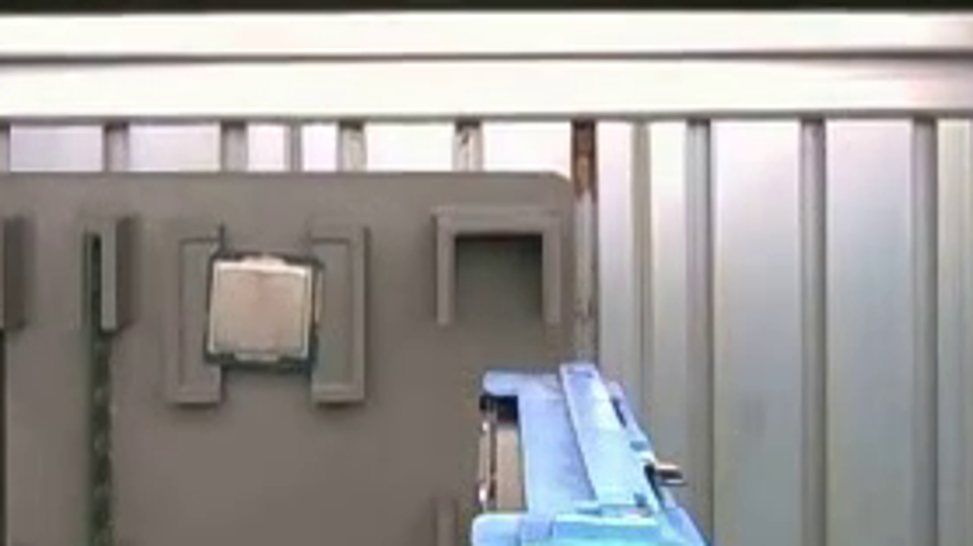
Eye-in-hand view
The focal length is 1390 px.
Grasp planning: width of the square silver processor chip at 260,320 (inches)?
1.4 inches
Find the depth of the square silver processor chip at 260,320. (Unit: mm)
449 millimeters
